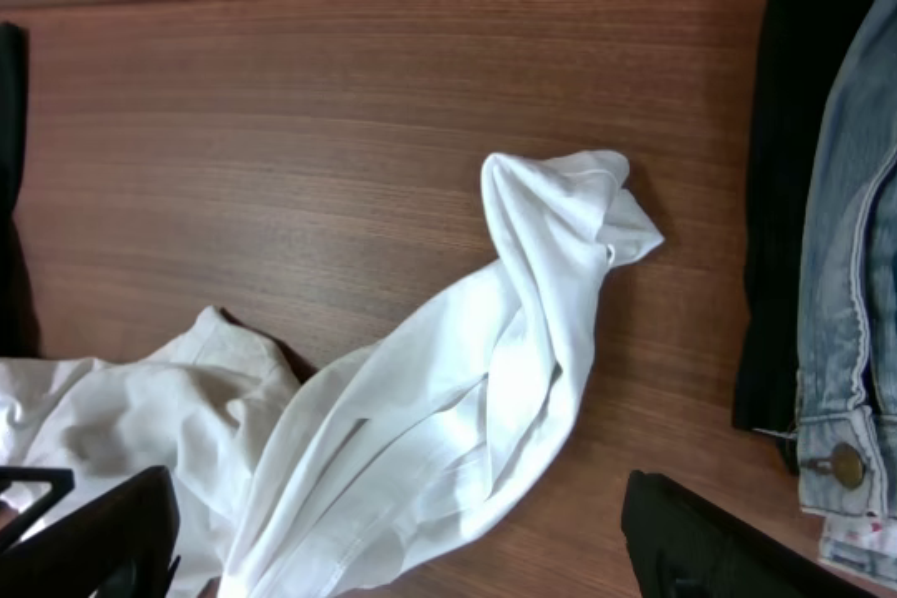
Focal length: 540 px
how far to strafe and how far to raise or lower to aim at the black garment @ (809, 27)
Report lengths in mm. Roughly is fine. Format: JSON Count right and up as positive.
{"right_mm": 190, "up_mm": 83}

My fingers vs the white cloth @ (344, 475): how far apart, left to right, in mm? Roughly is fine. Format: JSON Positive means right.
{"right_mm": -39}

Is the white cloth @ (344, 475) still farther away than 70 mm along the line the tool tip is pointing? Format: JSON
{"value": true}

